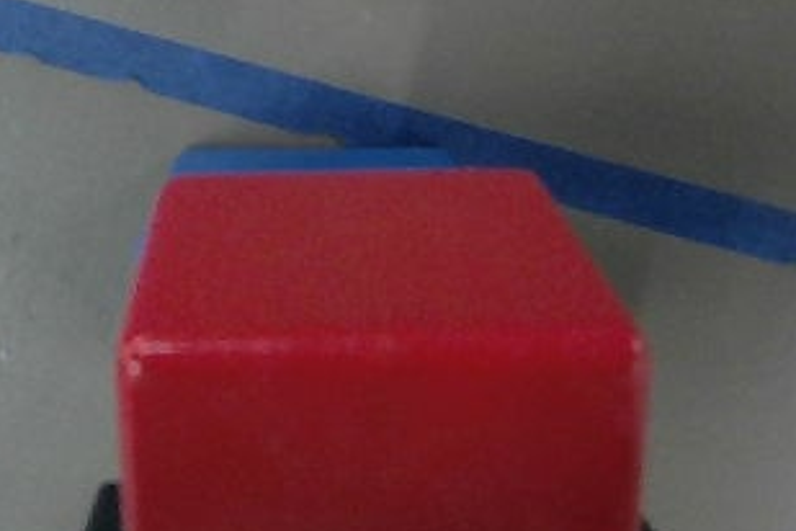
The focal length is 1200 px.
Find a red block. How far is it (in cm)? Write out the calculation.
Location: (385, 369)
Edge pixels: (124, 451), (640, 451)
Apparent span = 640 - 124 = 516 px
Physical span ≈ 5.3 cm
Depth = focal length × physical span / apparent span = 1200 × 5.3 / 516 = 12.3 cm
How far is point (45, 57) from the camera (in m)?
0.209
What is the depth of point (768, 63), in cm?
20.6
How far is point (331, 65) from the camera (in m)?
0.208
